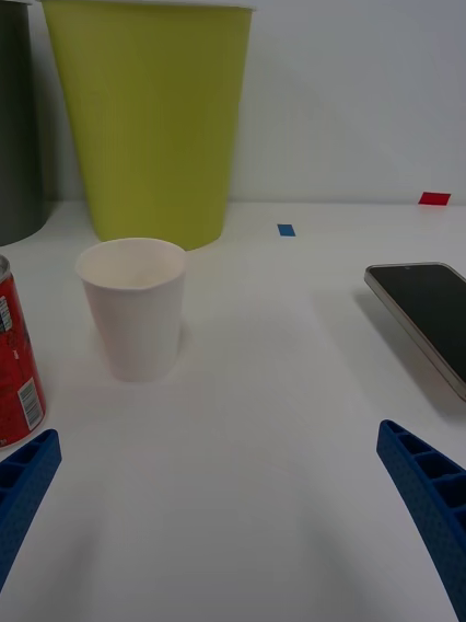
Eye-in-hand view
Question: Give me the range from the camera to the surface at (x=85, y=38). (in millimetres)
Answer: Roughly 348 mm.

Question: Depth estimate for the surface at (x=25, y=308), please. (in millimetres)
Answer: About 367 mm from the camera.

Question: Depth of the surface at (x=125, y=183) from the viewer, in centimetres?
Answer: 42.3 cm from the camera.

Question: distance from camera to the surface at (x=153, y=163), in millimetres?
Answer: It's roughly 410 mm from the lens.

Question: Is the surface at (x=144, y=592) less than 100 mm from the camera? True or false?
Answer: False

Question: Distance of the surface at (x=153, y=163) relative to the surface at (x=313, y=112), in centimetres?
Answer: Approximately 26.8 cm.

